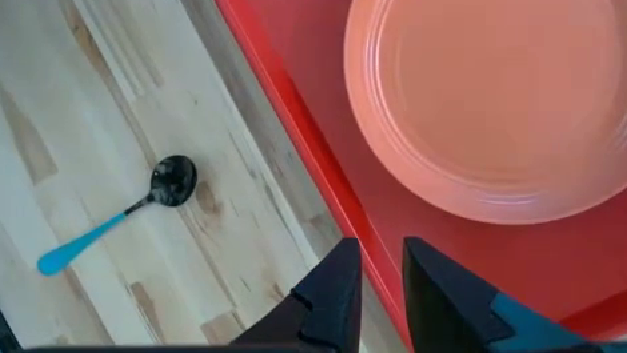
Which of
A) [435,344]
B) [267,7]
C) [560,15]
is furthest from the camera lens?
[267,7]

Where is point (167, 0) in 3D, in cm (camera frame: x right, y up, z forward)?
(-12.6, 15.3, 38.7)

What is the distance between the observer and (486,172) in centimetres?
33.8

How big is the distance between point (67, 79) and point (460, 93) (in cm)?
35.2

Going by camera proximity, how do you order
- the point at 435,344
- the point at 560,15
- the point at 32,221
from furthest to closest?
the point at 32,221 > the point at 560,15 > the point at 435,344

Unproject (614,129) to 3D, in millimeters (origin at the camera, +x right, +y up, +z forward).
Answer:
(228, 36, 311)

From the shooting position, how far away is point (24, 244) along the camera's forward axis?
43.9 cm

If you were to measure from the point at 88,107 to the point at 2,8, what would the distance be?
12.2 cm

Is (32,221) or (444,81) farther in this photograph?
(32,221)

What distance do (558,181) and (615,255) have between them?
0.085 m

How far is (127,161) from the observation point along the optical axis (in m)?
0.410

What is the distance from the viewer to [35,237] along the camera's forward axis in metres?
0.436

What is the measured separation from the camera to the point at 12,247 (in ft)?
1.450

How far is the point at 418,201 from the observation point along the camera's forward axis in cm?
36.0

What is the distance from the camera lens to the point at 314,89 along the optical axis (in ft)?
1.204

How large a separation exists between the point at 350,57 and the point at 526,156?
0.522ft

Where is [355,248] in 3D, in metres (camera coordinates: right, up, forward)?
(0.010, -0.016, 0.096)

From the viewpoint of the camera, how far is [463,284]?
0.076 m

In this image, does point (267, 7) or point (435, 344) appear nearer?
point (435, 344)

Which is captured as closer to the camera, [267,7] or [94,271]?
[267,7]

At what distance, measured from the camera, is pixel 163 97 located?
1.302 ft

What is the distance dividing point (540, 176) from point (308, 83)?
0.202 metres

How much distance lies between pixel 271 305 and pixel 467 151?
220mm
